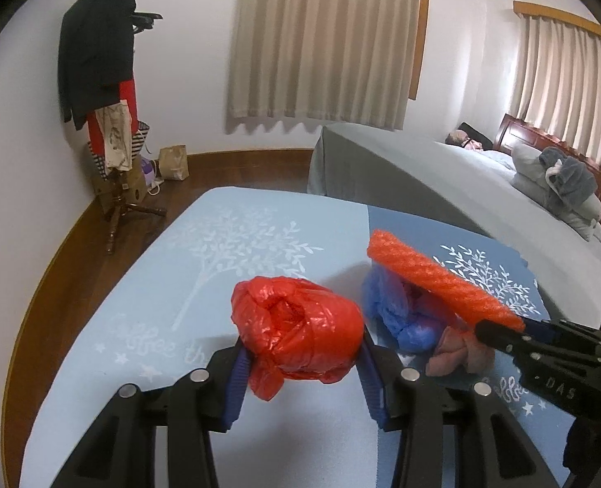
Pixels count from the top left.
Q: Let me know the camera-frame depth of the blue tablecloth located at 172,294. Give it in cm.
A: about 22.0 centimeters
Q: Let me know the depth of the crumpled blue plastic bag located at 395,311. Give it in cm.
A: about 18.9 centimeters
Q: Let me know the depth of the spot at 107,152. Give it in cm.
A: about 82.5 centimeters
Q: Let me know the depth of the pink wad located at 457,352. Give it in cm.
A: about 16.2 centimeters
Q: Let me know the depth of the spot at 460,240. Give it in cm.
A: about 35.5 centimeters
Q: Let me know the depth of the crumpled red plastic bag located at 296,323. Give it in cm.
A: about 9.4 centimeters
